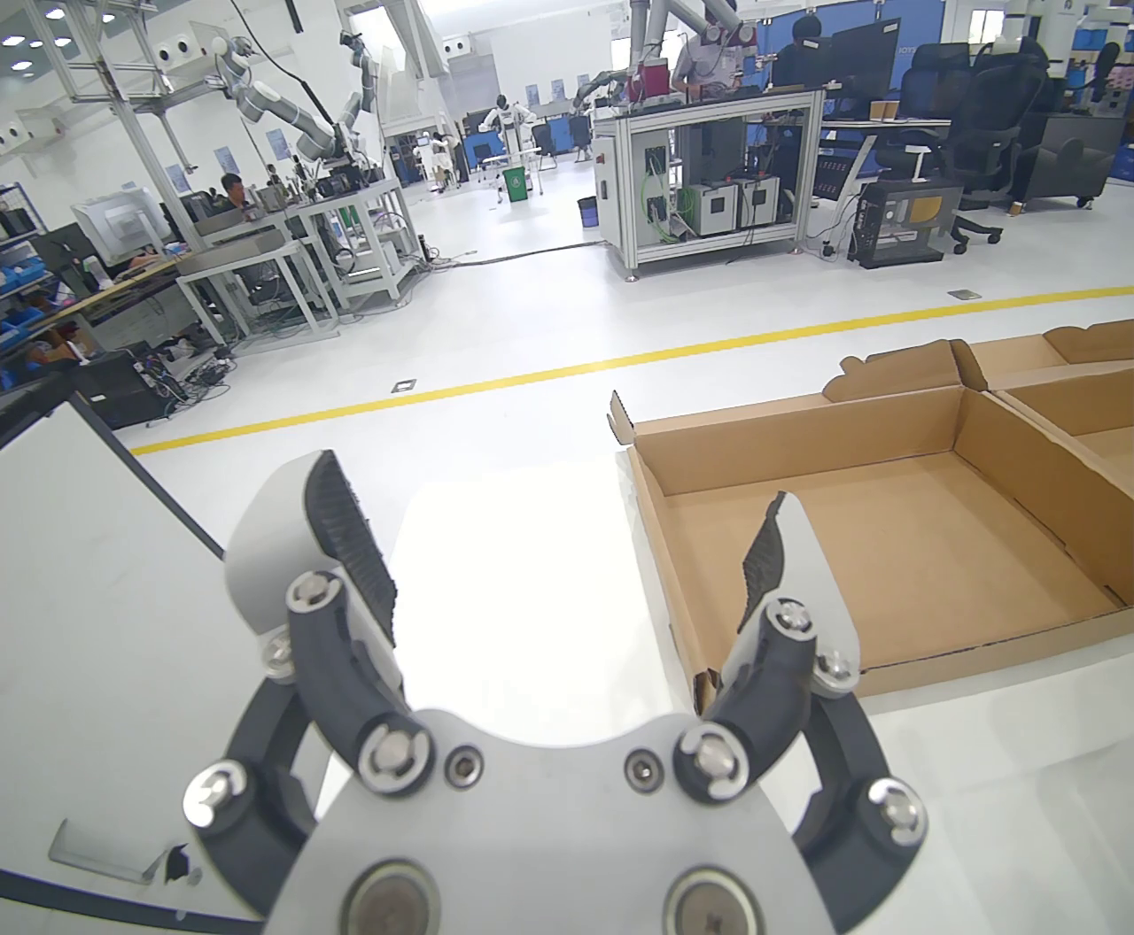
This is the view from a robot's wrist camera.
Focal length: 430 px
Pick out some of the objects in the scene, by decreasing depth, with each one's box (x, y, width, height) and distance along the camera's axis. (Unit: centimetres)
- black office chair: [532, 123, 25, 48], 583.4 cm
- black office chair: [569, 115, 23, 47], 578.1 cm
- green trash bin: [502, 166, 26, 37], 557.1 cm
- computer monitor: [180, 191, 38, 31], 330.4 cm
- black office chair: [898, 42, 74, 78], 275.8 cm
- computer monitor: [73, 188, 98, 76], 268.9 cm
- computer monitor: [789, 37, 44, 52], 241.6 cm
- black computer tower: [849, 180, 113, 88], 234.2 cm
- black computer tower: [69, 351, 103, 78], 230.5 cm
- computer monitor: [828, 19, 72, 83], 208.3 cm
- open cardboard box: [610, 382, 524, 328], 32.1 cm

